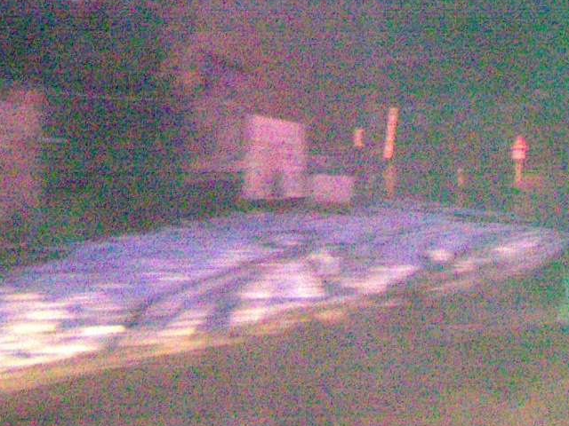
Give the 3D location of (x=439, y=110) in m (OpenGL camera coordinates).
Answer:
(10.74, 6.77, -59.67)

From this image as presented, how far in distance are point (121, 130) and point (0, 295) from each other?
19.1 feet

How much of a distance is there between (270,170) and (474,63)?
33.7m

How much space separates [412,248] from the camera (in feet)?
39.3

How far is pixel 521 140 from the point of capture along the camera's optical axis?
153 ft

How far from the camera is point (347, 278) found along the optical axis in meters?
9.34

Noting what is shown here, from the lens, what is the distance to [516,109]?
51654 mm

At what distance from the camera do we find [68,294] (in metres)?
7.32

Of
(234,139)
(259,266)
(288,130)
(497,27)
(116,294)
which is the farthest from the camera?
(497,27)

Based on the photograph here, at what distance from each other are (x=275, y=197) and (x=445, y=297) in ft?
33.5

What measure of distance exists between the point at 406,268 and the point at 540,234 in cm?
566

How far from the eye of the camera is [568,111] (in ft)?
165

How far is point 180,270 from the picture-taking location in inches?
350

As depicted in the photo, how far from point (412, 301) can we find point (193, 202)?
262 inches

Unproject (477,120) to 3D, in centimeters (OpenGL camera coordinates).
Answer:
(1218, 561, -5430)

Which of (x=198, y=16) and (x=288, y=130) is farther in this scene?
(x=198, y=16)

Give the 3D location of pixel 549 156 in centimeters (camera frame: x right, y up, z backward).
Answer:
(1469, 300, -4758)

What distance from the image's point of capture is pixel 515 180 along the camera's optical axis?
4660 cm

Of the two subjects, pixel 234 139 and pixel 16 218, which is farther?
pixel 234 139

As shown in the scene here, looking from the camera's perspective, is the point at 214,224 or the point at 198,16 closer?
the point at 214,224

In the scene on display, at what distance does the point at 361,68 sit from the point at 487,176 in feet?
89.8

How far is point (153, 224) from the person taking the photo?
12.5m

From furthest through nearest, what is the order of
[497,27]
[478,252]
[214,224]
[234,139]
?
1. [497,27]
2. [234,139]
3. [214,224]
4. [478,252]
